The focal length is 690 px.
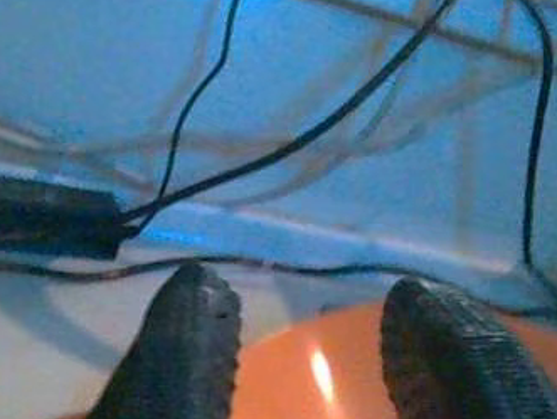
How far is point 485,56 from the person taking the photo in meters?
0.519

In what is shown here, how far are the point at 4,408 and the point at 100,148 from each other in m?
0.242

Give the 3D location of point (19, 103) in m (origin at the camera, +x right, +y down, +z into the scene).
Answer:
(-0.179, -0.072, 0.466)

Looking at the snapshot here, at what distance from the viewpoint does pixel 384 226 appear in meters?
0.554

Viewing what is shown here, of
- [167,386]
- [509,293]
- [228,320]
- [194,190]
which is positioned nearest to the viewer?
[167,386]

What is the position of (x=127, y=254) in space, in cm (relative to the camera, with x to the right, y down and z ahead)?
(-10.7, 3.3, 47.3)

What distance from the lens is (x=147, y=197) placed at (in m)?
0.504

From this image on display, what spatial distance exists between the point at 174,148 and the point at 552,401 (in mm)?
428

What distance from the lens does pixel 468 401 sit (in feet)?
0.234

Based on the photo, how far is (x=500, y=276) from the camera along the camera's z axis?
57.3cm

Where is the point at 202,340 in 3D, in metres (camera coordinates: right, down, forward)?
(-0.009, 0.016, 0.080)

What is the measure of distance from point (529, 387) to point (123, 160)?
44.7 centimetres

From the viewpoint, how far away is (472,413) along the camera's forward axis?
0.070 m

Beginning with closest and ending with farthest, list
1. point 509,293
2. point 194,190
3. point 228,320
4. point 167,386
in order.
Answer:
point 167,386, point 228,320, point 194,190, point 509,293

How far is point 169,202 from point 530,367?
0.387 metres

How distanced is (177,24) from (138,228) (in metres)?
0.142

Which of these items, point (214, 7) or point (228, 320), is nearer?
point (228, 320)

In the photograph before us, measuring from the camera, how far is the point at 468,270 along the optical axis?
0.568 m

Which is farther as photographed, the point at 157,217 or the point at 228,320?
the point at 157,217

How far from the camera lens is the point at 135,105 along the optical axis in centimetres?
48.1

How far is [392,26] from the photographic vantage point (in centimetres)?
49.6

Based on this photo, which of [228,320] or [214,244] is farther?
[214,244]

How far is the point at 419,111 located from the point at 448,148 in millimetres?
40
